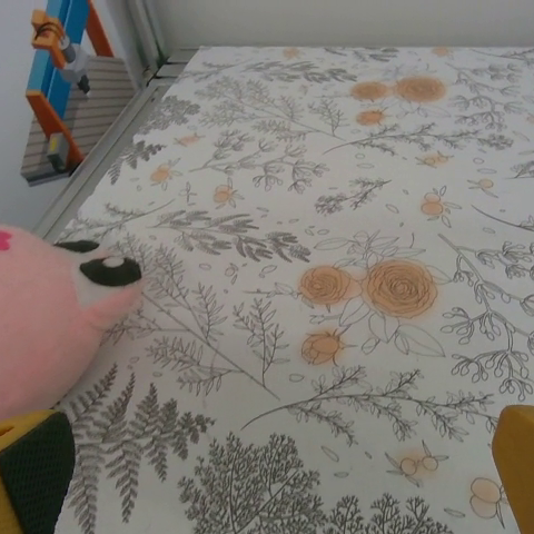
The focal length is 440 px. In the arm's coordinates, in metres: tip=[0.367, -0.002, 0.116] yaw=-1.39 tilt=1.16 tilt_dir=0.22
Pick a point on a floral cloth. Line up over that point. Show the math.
Floral cloth: pixel (379, 238)
Going straight down, the gripper lands at: (310, 529)
Gap right in the picture ≈ 0.051 m
Gap up in the picture ≈ 0.152 m
Picture right, in the arm's axes = (cos(yaw), sin(yaw)) = (cos(-1.39), sin(-1.39)) = (0.180, -0.984)
Picture up, in the arm's axes = (-sin(yaw), cos(yaw)) = (0.984, 0.180)
Move = gap right · picture right + gap up · picture up = 0.051 · (0.180, -0.984) + 0.152 · (0.984, 0.180) = (0.159, -0.023) m
New position = tip + move = (0.367, -0.002) + (0.159, -0.023) = (0.526, -0.025) m
Distance to move = √(0.159² + (-0.023)²) = 0.161 m
Lined up before the move (within 0.02 m)? 0.161 ≥ 0.02, so no
